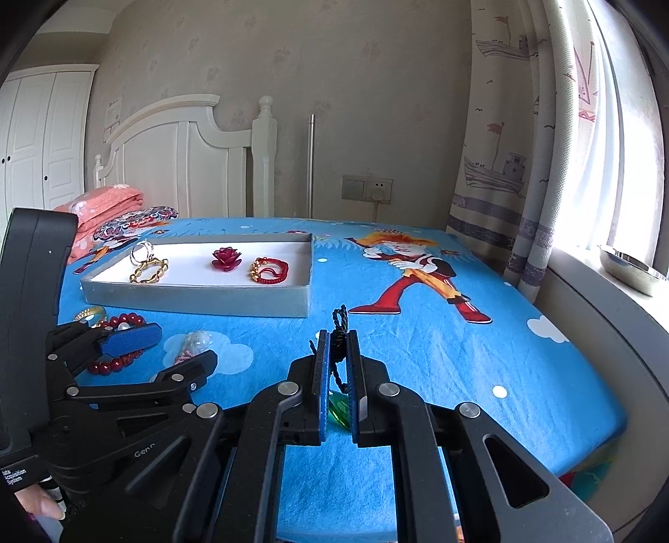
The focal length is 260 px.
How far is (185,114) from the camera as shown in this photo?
851 millimetres

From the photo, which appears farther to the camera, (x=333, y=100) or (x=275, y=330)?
(x=333, y=100)

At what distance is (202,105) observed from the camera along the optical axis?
82.5 cm

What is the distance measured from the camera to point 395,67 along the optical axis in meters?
0.674

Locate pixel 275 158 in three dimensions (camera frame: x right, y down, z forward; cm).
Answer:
(-23.3, -45.2, 90.0)

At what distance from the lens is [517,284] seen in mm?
352

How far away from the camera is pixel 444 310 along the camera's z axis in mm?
255

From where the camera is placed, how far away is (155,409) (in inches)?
3.22

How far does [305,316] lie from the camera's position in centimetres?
23.3

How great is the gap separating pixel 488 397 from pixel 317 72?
1051mm

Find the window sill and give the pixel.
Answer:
[606,301]

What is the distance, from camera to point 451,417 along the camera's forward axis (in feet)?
0.223

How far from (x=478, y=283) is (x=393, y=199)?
611 millimetres

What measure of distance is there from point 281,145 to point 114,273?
31.26 inches

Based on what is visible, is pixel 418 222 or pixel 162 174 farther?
pixel 162 174

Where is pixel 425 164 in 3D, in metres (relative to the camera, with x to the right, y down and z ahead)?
(0.305, -0.383, 0.792)

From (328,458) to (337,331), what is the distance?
70 millimetres

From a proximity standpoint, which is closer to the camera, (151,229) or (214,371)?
(214,371)
